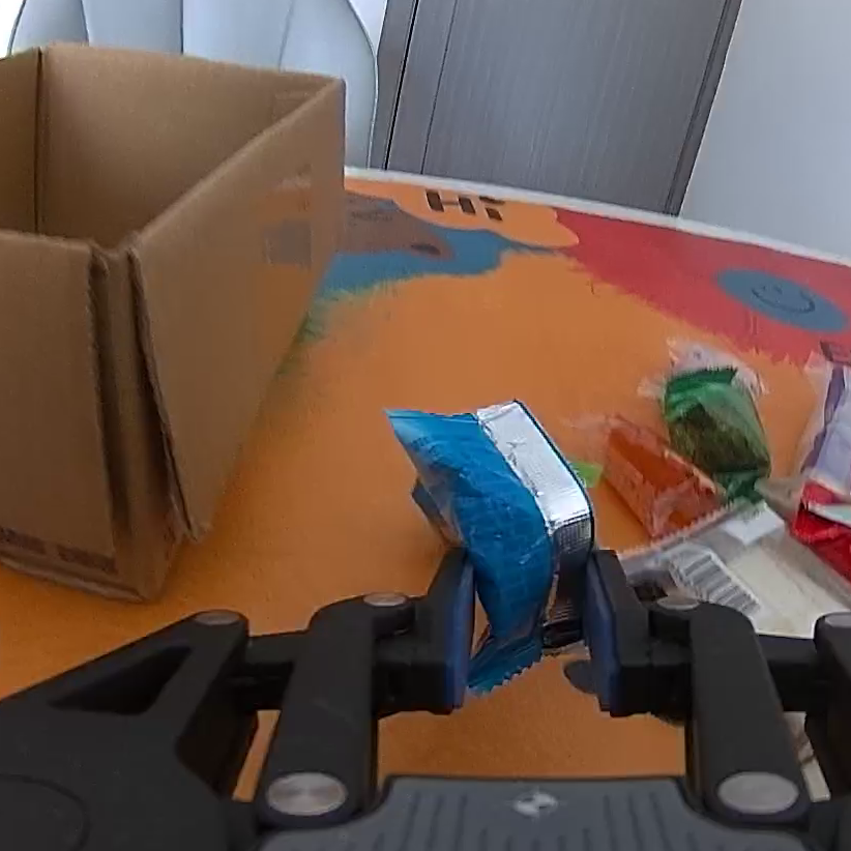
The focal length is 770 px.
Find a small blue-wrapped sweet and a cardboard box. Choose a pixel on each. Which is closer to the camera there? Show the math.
Small blue-wrapped sweet: at (494, 485), depth ≈ 14.3 cm
Cardboard box: at (17, 297), depth ≈ 12.2 cm
Compare the depths: 12.2 < 14.3
Closer to the camera: cardboard box
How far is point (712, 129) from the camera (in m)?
1.88
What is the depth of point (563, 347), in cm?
35.2
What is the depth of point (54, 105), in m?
0.28
